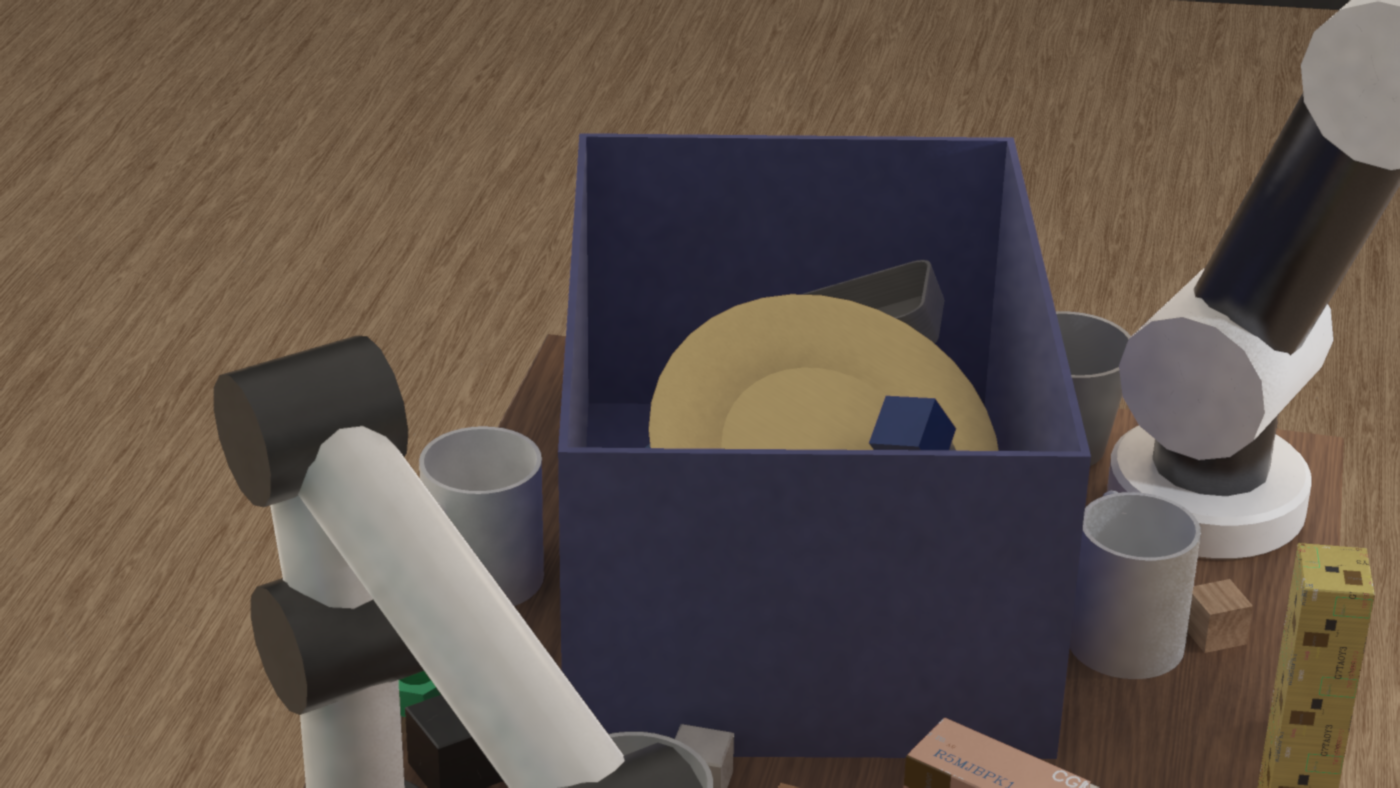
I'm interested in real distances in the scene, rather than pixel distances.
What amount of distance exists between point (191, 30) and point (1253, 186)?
99.71 inches

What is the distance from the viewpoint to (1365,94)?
5.112 feet

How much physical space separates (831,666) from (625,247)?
0.420 meters

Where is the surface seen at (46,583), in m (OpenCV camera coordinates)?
(-0.680, 0.197, 2.762)

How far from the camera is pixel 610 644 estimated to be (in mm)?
1562

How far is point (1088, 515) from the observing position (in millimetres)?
1677

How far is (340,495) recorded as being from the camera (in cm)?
134.6

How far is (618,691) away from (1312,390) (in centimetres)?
173.4

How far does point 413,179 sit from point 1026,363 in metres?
1.932

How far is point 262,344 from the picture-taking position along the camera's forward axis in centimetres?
317.6

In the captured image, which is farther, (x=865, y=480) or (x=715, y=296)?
(x=715, y=296)

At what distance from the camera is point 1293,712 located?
1.486 m

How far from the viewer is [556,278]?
3323mm

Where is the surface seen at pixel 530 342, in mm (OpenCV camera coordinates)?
(-204, -62, 3190)

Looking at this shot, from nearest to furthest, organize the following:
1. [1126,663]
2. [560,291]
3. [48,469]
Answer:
[1126,663], [48,469], [560,291]

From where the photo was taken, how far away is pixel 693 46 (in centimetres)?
391.5

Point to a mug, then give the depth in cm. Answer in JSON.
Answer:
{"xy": [492, 514], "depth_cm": 168.9}

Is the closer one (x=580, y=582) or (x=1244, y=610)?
(x=580, y=582)
